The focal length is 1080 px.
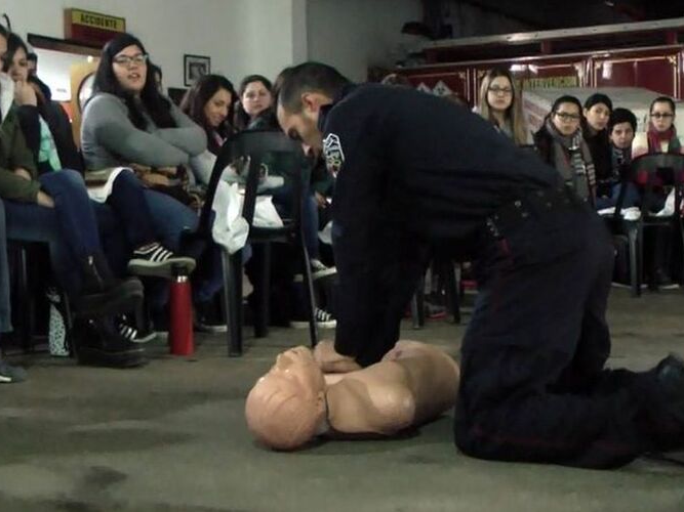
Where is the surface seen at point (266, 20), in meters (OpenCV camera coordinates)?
(-0.69, -2.13, 9.76)

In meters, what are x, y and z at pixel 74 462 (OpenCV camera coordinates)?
(-0.49, 0.38, 1.98)

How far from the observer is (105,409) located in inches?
99.1

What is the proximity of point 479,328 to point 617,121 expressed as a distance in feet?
16.8

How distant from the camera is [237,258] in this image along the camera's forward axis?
11.3ft

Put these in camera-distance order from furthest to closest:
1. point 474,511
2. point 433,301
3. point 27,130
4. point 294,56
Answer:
point 294,56 > point 433,301 > point 27,130 > point 474,511

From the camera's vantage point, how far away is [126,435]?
2.21 metres

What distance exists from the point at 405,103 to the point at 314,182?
239 cm

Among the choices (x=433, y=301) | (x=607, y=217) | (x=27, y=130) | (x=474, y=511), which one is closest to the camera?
(x=474, y=511)

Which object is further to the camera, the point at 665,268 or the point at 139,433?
the point at 665,268

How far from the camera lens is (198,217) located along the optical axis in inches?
144

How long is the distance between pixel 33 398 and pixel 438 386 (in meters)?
1.05

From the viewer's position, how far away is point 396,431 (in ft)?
6.98

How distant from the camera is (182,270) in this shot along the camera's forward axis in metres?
3.45

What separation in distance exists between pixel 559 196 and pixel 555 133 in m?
3.86

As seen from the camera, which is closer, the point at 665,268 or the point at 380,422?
the point at 380,422

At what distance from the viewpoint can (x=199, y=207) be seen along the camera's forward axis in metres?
3.94

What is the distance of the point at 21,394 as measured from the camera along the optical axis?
2734mm

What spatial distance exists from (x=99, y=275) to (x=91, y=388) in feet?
1.47

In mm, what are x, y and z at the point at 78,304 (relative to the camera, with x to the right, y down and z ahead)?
(-775, 143, 3166)

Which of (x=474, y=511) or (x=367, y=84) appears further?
(x=367, y=84)

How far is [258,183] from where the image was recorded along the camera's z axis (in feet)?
12.1

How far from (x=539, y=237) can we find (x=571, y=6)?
13368 mm
